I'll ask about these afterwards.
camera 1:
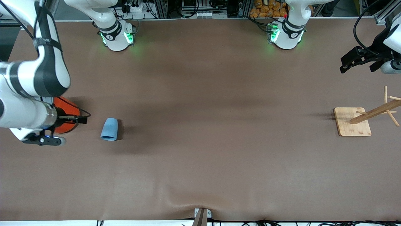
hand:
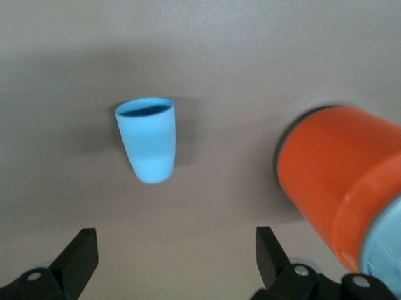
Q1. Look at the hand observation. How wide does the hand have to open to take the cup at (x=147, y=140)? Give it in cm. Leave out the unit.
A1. 7.0

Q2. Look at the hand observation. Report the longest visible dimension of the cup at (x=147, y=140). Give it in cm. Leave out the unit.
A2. 11.8

